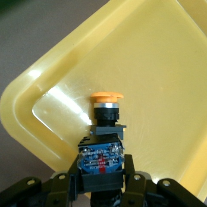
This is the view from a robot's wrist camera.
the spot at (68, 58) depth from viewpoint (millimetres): 191
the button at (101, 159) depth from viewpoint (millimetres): 130
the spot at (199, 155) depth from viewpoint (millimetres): 241
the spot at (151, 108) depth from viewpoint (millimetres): 233
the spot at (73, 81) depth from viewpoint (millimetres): 206
